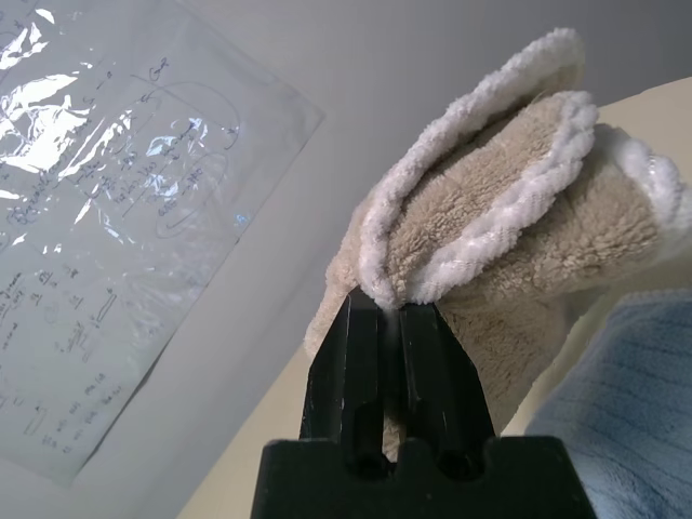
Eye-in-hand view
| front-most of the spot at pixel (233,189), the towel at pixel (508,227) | towel at pixel (508,227) |
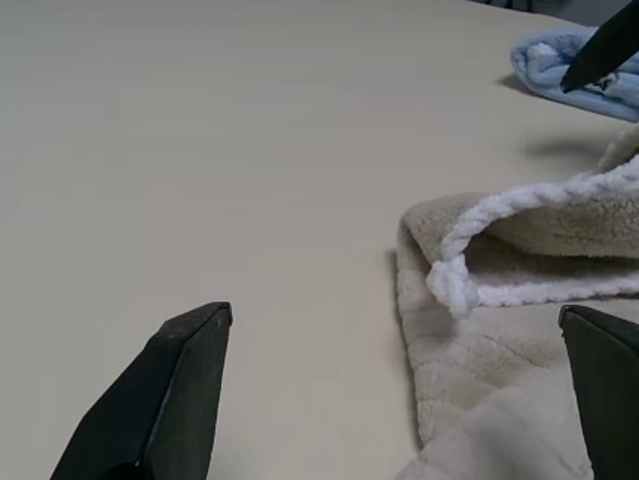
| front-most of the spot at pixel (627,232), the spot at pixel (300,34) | spot at pixel (627,232) |
